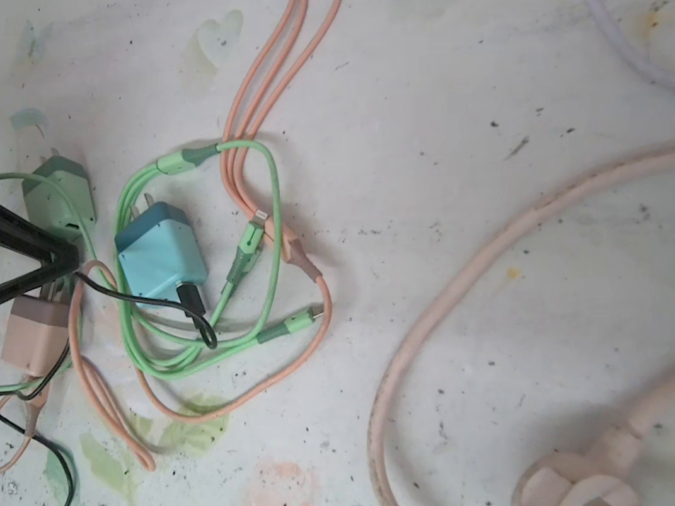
1. what depth is the blue plug near (x=163, y=259) at
Use cm. Roughly is fine.
22 cm.
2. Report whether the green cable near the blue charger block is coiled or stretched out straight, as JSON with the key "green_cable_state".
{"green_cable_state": "coiled"}
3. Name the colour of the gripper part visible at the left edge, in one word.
Black
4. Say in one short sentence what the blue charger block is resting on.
The blue charger block is resting on a white, paint-stained surface.
5. hey which is further back, the point at (x=171, y=75) or the point at (x=620, y=29)
The point at (x=171, y=75).
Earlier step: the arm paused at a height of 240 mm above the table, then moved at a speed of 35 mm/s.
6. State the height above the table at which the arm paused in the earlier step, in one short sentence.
The arm paused at a height of 240 mm above the table.
